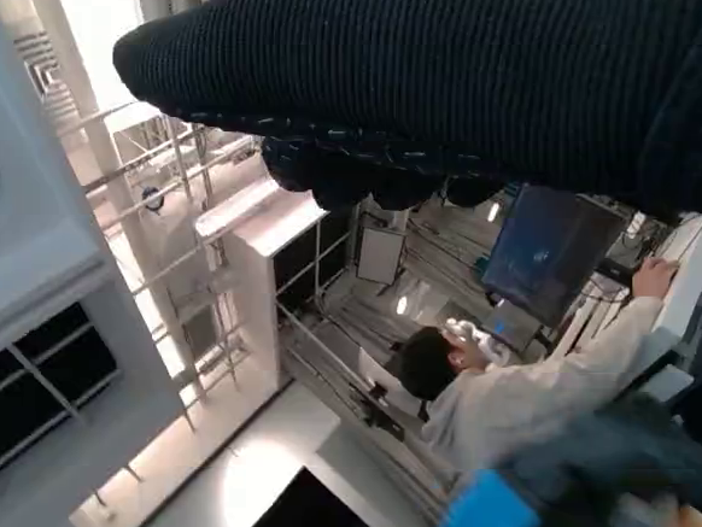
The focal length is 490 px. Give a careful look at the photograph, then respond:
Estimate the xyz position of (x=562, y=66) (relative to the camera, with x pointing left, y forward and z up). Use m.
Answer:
(-0.025, 0.057, 0.023)

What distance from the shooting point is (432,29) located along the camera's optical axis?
62 mm

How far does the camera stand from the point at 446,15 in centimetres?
6.1

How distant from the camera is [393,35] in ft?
0.209

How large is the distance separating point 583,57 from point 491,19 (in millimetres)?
12

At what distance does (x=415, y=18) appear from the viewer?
0.206ft

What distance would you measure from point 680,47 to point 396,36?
32 mm

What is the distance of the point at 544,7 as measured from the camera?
2.21 inches

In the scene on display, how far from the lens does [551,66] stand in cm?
5.7

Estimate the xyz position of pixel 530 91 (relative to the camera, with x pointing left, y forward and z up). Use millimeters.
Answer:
(-22, 59, 21)

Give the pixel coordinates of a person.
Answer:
[501,394]

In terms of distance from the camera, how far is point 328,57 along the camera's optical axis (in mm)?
68

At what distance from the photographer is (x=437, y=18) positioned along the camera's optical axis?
0.202 ft
